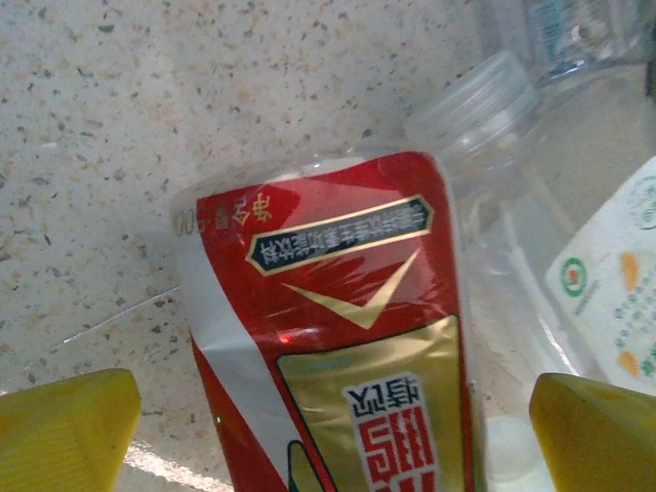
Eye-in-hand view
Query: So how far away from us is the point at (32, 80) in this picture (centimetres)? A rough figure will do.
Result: 12 cm.
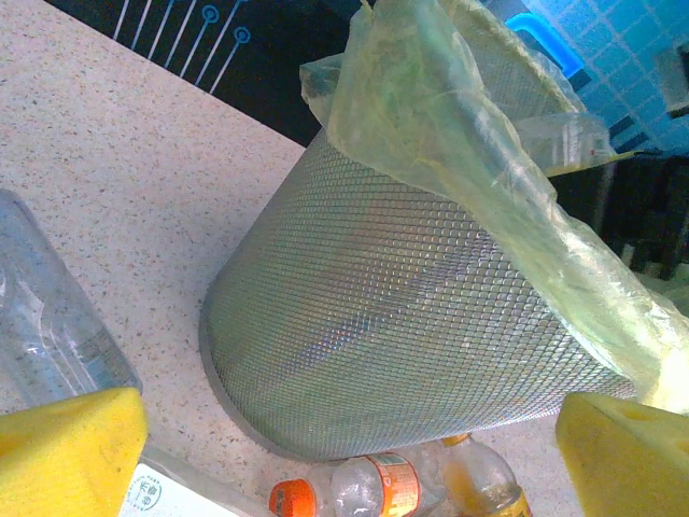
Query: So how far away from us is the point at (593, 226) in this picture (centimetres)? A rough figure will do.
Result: 23 cm.
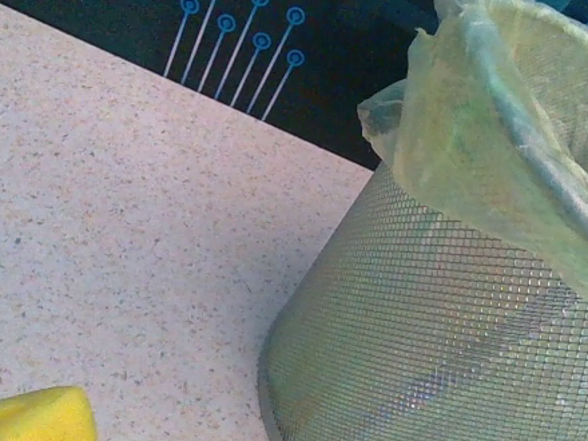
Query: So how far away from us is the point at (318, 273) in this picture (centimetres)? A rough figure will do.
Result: 33 cm.
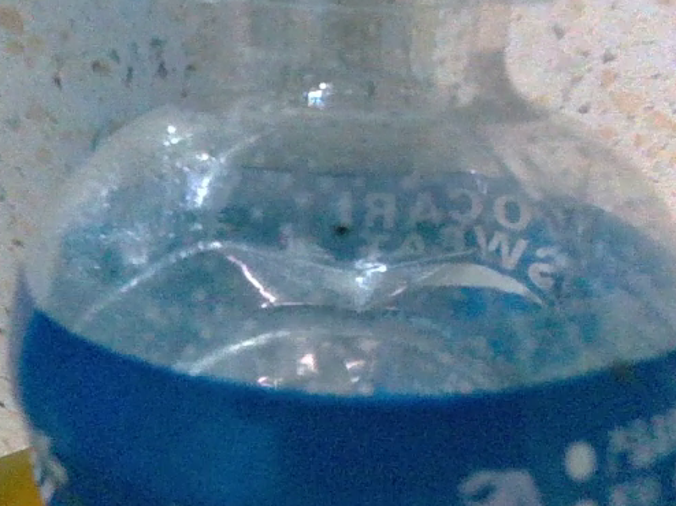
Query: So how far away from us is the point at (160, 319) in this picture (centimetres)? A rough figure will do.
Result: 9 cm.
